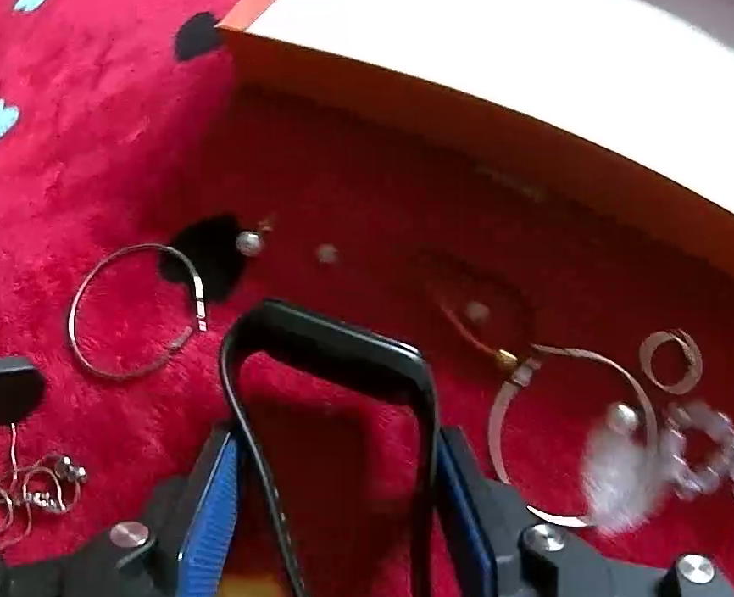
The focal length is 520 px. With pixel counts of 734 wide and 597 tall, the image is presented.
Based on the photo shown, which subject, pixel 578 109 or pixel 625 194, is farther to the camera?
pixel 578 109

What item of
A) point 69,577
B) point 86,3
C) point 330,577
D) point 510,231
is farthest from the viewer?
point 86,3

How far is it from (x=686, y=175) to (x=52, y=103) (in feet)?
0.876

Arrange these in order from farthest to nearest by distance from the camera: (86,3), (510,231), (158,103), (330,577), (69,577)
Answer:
(86,3), (158,103), (510,231), (330,577), (69,577)

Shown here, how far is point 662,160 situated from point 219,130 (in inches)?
6.39

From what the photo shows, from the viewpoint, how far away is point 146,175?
0.177 m

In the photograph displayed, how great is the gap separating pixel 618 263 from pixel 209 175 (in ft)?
0.458

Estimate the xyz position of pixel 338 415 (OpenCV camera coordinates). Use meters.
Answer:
(-0.008, 0.032, 0.139)

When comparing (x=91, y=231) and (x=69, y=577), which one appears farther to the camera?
(x=91, y=231)

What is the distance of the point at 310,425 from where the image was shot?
5.44 inches

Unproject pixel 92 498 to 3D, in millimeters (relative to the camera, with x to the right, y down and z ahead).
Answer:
(-81, 60, 132)

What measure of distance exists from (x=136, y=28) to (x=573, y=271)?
223 millimetres

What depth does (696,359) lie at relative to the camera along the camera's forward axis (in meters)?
0.136

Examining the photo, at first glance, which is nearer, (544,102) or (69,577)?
(69,577)

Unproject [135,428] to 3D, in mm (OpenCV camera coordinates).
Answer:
(-68, 39, 140)

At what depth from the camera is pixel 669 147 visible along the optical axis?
0.530ft

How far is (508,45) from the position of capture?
0.604ft

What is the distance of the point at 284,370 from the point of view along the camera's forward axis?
0.145 metres

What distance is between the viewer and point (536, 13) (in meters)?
0.191

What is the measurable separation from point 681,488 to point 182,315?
15.8 cm

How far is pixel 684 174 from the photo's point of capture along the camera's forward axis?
0.516ft

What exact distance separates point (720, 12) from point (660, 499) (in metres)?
0.233

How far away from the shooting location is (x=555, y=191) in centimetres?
15.8
